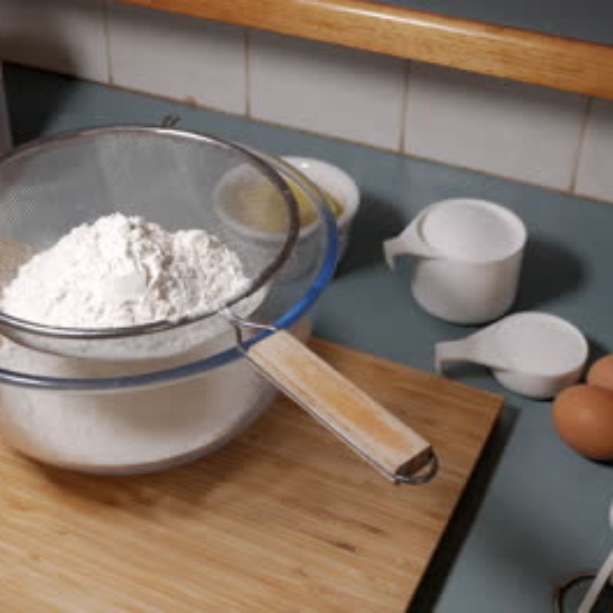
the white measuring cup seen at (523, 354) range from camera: 37.8 inches.
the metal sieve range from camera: 38.5 inches.
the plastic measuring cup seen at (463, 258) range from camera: 38.3 inches.
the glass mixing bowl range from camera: 31.6 inches.
